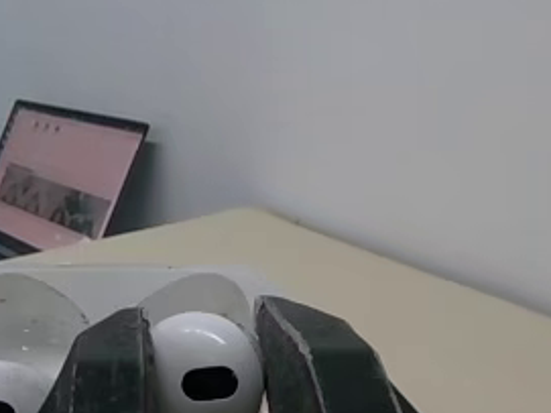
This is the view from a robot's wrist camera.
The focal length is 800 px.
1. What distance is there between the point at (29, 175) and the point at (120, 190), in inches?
8.3 in
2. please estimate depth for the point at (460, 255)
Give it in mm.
745 mm
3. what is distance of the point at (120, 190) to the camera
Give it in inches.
37.5 in
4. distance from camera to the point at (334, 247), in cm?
80.4 cm
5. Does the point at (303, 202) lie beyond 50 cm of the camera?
yes
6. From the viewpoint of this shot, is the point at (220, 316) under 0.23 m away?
yes
